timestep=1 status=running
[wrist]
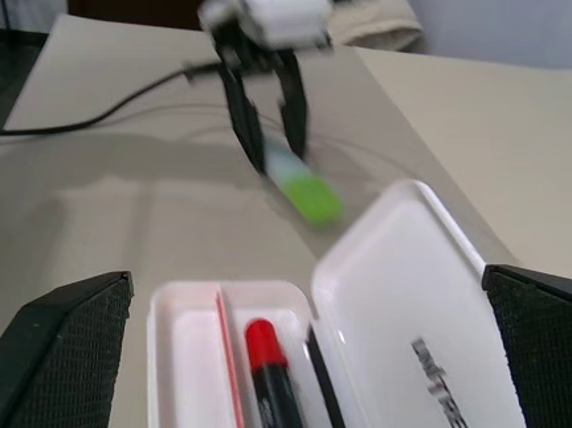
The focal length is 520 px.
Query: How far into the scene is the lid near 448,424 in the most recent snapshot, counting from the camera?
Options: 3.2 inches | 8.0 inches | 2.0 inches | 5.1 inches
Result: 8.0 inches
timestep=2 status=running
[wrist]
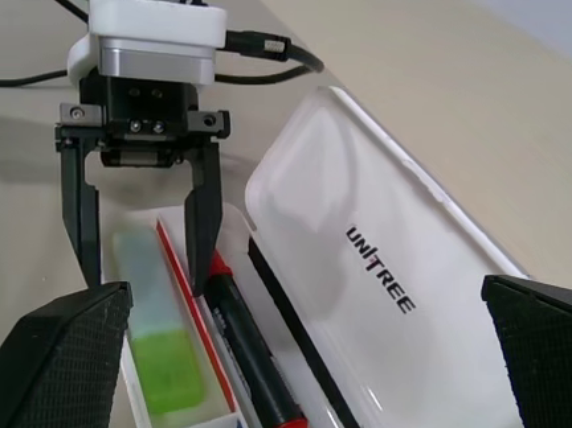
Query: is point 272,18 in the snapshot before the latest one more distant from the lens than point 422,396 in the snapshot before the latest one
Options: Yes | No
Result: Yes
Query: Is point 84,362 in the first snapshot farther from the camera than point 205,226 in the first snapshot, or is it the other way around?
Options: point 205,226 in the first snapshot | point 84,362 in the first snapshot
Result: point 205,226 in the first snapshot
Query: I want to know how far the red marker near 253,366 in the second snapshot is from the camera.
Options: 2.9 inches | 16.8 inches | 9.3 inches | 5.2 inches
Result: 9.3 inches
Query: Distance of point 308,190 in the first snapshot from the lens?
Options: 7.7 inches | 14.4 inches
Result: 14.4 inches
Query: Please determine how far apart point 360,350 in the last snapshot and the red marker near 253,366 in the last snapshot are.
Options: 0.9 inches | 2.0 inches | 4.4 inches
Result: 2.0 inches
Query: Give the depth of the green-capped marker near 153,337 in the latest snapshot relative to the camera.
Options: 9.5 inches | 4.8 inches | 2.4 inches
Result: 9.5 inches
